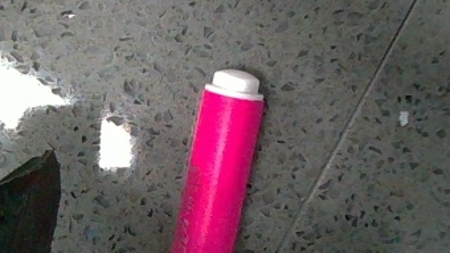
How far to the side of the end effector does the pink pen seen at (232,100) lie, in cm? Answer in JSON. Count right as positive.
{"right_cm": -0.8}
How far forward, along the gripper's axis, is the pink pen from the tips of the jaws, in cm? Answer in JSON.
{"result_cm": 2.9}
